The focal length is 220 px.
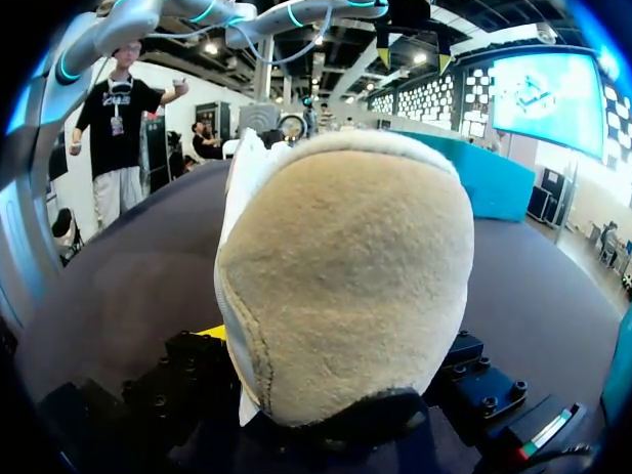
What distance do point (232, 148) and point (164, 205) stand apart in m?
1.795

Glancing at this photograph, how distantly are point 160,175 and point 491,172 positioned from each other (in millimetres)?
3146

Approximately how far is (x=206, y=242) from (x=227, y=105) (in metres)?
5.237

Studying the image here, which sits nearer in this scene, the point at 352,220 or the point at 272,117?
the point at 352,220

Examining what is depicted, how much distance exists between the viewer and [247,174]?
0.324ft

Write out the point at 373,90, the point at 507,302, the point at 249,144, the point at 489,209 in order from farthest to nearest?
the point at 373,90, the point at 489,209, the point at 507,302, the point at 249,144

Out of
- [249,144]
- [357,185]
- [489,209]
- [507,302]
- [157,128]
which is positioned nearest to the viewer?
[357,185]

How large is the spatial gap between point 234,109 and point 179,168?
8.457ft

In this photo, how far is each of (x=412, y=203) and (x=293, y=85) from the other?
6604 mm

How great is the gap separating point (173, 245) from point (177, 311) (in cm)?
11.6

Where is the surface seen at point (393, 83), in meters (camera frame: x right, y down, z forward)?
(2.374, -4.889, 5.221)

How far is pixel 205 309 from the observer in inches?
5.63

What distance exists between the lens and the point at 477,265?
0.206m

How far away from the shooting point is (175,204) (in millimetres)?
345

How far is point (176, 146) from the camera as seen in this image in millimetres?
2692

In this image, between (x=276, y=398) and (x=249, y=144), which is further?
(x=249, y=144)

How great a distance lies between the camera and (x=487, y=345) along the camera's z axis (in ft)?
0.362

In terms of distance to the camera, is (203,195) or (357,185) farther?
(203,195)

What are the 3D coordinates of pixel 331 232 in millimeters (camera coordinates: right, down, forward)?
(3, -1, 42)

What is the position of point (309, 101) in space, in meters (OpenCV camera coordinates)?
(-0.120, -2.156, 2.959)

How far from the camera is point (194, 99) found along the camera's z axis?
11.136 ft

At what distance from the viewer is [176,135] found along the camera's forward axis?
264.2cm

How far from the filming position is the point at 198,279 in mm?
172
